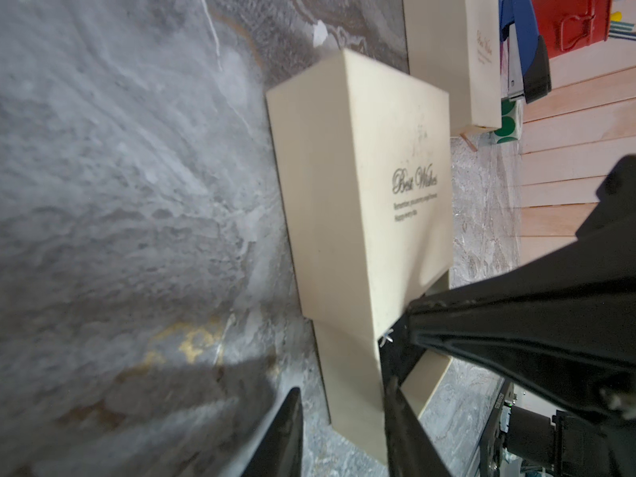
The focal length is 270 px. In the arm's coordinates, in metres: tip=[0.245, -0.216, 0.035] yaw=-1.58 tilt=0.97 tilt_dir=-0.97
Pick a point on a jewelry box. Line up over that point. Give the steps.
Jewelry box: pixel (361, 198)
Going straight down, the gripper lands at: (305, 377)
Gap right in the picture: about -0.013 m (as if seen from straight overhead; perspective puts the point's pixel right of the landing spot)
Gap up in the picture: about 0.062 m
Picture right, in the arm's axes = (cos(yaw), sin(yaw)) = (cos(-1.58), sin(-1.58)) = (-0.009, -1.000)
Picture up, in the arm's axes = (-sin(yaw), cos(yaw)) = (1.000, -0.009)
Move = gap right * picture right + gap up * picture up = -0.013 * (-0.009, -1.000) + 0.062 * (1.000, -0.009) = (0.062, 0.012) m
Target = tip + move = (0.245, -0.216) + (0.062, 0.012) = (0.307, -0.204) m
Distance to move = sqrt(0.062^2 + 0.012^2) = 0.063 m
Lined up to begin with (within 0.02 m)? 0.063 >= 0.02, so no
